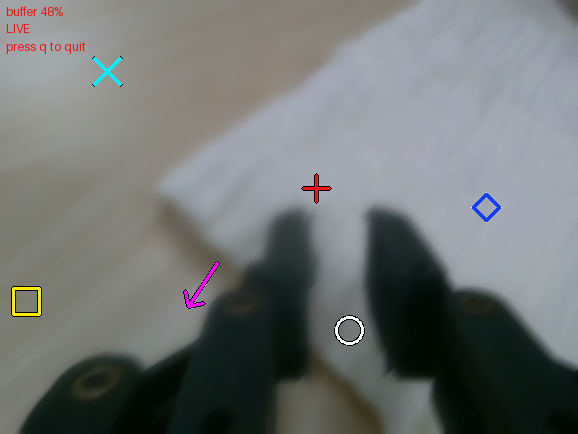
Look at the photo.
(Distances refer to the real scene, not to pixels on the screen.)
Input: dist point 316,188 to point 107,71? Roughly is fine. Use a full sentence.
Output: A straight line from point 316,188 to point 107,71 would be 98 mm long.
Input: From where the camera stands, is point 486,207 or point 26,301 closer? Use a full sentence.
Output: Between point 26,301 and point 486,207, the nearer to the camera turns out to be point 26,301.
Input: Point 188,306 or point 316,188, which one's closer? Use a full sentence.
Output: Between point 316,188 and point 188,306, the one closer to the camera is point 188,306.
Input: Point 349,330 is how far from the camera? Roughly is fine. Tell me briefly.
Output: Measured from the camera, point 349,330 is 97 mm away.
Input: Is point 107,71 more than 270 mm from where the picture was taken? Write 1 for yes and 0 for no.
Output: 0
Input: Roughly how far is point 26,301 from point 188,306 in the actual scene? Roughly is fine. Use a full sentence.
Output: In the real scene, point 26,301 and point 188,306 are separated by 43 mm, point to point.
